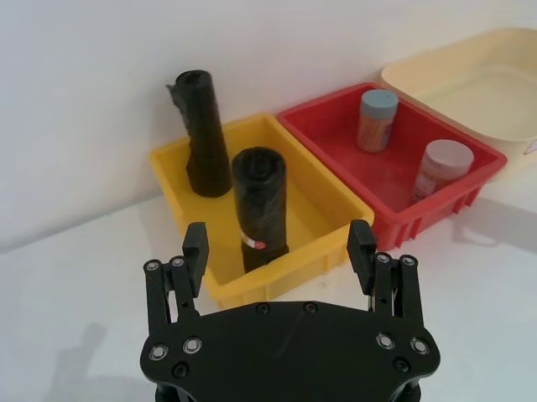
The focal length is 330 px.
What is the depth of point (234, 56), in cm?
39.9
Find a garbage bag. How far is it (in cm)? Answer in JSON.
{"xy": [261, 210], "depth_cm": 25.3}
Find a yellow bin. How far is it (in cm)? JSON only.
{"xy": [315, 202], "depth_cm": 43.0}
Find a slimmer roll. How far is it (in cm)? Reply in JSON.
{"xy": [204, 138], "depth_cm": 40.9}
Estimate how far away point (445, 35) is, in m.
0.597
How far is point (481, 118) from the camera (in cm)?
58.2
